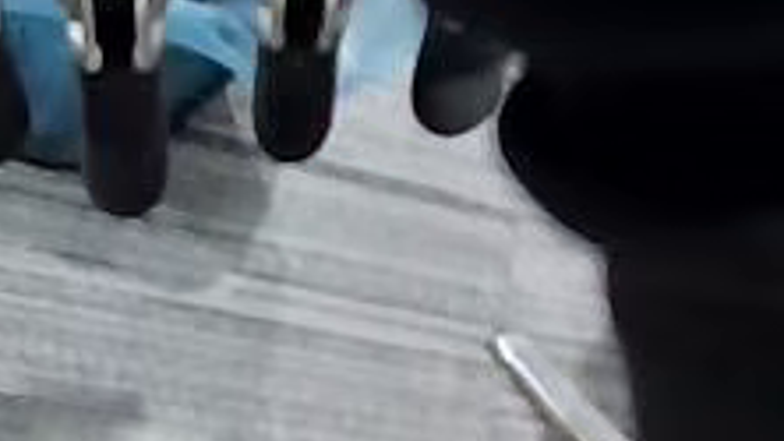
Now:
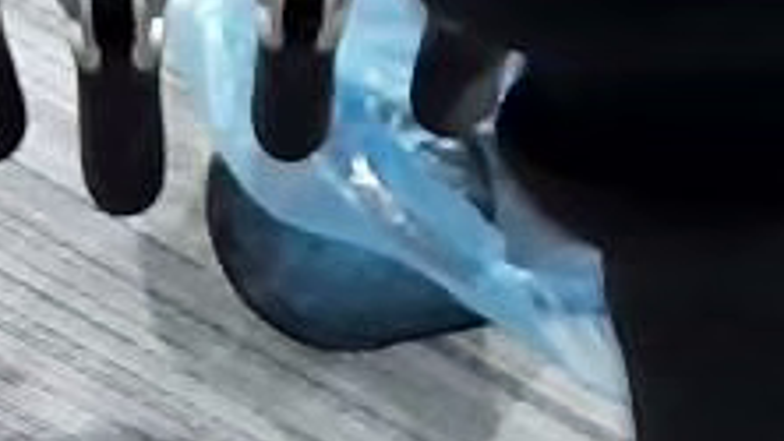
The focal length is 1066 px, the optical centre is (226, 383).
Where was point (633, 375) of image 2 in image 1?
on the gripper
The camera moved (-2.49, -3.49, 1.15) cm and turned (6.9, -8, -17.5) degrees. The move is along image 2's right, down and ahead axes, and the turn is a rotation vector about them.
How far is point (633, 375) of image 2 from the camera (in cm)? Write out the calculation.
Same point in image 1: it moves with the camera, so can't triangulate
Depth by eye ≈ 6.3 cm
